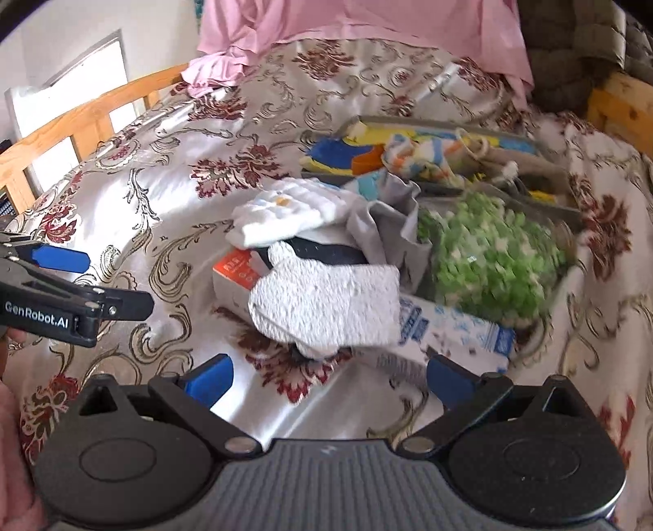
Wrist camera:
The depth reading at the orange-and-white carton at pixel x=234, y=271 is 0.22 meters.
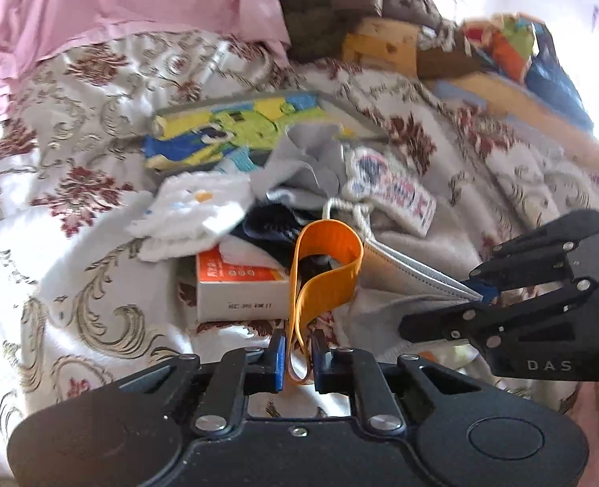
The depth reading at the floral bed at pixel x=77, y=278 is 0.22 meters.
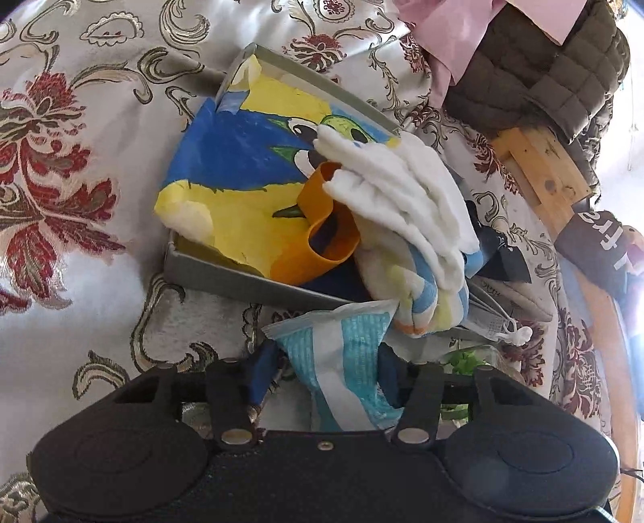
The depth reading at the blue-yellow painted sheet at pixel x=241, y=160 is 0.20 meters.
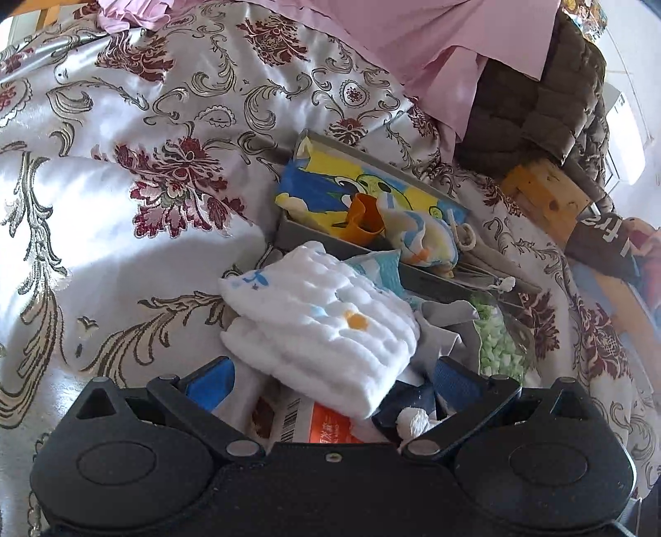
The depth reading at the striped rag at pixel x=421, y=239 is 0.29 meters.
